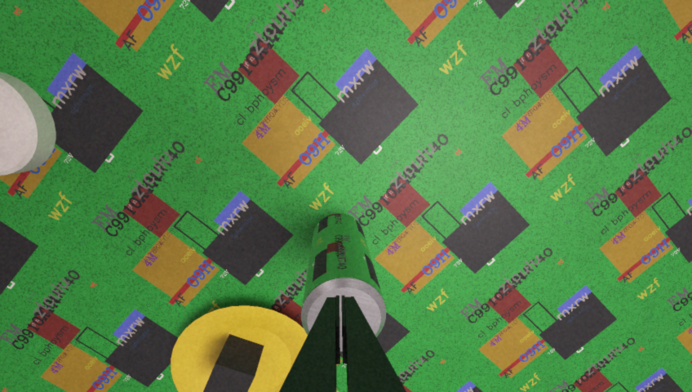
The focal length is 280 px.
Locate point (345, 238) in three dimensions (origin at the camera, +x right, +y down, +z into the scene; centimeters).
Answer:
(0.0, 3.4, 23.0)

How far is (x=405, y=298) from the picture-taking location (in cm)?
32.6

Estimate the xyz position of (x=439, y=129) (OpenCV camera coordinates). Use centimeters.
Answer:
(9.2, -6.6, 28.1)

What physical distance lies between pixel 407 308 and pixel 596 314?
235 millimetres

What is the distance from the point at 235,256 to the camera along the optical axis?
30.3 cm

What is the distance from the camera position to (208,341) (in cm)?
31.8

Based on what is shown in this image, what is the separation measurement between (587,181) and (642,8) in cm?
16.4

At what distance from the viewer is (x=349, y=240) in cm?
22.7

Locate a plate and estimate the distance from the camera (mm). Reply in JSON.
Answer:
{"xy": [244, 325], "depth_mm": 317}

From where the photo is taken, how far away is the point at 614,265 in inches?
12.99

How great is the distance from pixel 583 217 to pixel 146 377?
53.1cm

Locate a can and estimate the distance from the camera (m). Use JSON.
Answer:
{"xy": [342, 272], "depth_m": 0.177}

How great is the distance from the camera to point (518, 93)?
276mm

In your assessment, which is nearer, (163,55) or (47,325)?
(163,55)

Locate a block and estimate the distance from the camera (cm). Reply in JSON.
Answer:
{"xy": [235, 366], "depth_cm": 28.8}

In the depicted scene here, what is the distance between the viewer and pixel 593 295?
1.111 feet

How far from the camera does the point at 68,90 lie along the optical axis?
255 millimetres

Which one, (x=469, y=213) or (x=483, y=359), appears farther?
(x=483, y=359)

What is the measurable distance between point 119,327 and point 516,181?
0.460 metres

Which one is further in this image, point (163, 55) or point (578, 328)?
point (578, 328)
